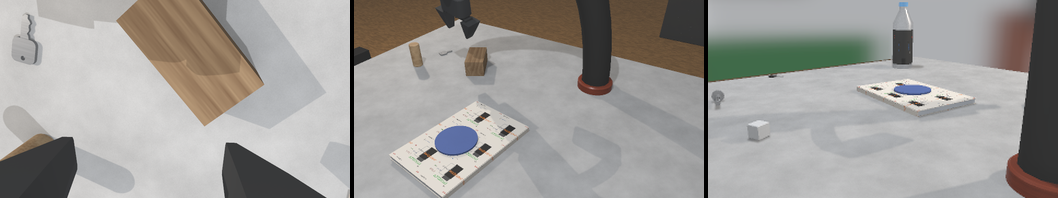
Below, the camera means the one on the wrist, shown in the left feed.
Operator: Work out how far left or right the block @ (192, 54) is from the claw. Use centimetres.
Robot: right by 2.2 centimetres
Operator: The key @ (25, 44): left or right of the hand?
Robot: left
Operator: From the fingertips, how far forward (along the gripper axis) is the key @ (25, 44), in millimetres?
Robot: approx. 132 millimetres
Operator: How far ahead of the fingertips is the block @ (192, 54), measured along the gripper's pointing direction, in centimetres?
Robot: approx. 7.7 centimetres
